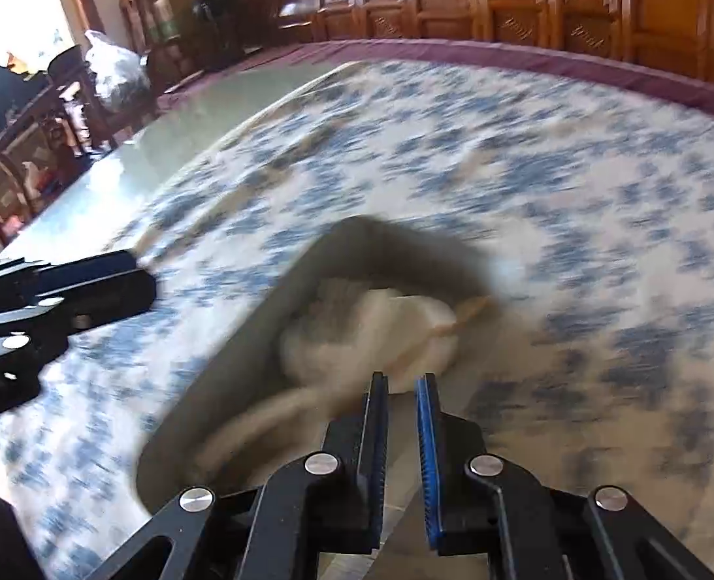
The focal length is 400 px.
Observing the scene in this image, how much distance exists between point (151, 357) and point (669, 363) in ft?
1.198

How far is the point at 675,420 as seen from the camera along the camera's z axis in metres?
0.163

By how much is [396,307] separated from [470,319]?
49mm

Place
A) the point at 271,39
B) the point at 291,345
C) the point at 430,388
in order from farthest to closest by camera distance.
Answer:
1. the point at 271,39
2. the point at 291,345
3. the point at 430,388

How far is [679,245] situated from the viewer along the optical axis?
0.787 ft

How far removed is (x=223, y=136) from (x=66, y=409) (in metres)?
0.445

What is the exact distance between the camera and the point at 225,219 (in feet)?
1.280

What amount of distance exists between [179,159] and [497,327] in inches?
20.46

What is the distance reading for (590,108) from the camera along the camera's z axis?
0.407 metres

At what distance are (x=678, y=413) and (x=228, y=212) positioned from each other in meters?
0.417

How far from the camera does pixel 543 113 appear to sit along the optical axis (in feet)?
1.358

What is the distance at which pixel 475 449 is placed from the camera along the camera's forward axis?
88mm

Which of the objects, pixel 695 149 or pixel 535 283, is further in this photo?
pixel 695 149

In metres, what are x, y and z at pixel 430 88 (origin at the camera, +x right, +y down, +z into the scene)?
(0.098, -0.288, 0.516)

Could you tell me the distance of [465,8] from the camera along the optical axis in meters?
1.022

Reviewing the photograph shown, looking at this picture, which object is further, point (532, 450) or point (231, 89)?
point (231, 89)

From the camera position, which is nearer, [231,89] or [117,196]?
[117,196]

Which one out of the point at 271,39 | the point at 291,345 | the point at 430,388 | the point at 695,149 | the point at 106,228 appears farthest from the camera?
the point at 271,39

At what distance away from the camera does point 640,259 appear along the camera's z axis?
242 mm

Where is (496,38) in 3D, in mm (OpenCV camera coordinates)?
(414, -788, 1019)

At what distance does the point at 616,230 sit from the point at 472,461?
0.894ft

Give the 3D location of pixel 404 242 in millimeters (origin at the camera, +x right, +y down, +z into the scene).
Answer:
(29, -29, 244)

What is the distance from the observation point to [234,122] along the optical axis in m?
0.589
